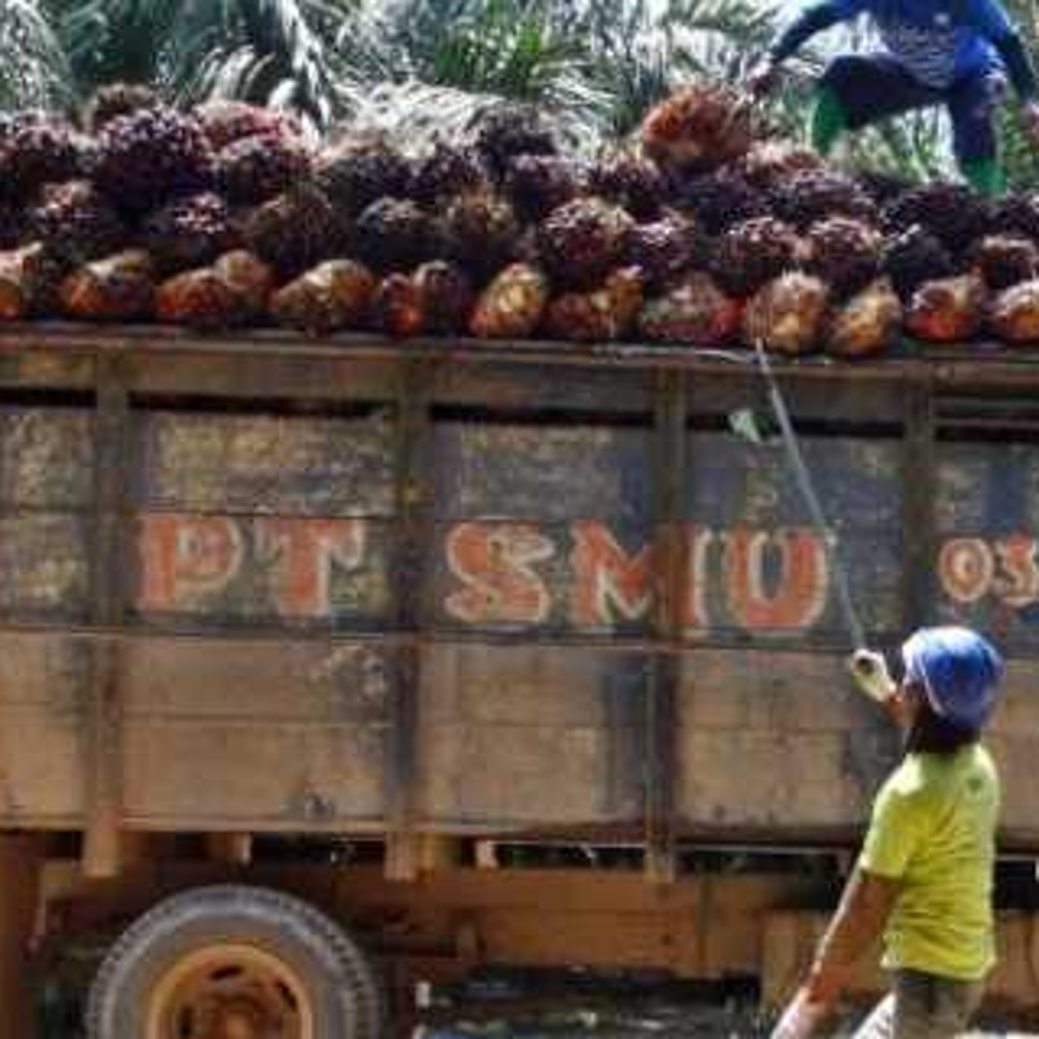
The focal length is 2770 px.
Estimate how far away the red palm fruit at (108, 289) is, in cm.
898.4
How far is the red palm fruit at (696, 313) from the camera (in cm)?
910.2
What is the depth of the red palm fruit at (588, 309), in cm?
910.2
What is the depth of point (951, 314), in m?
9.125
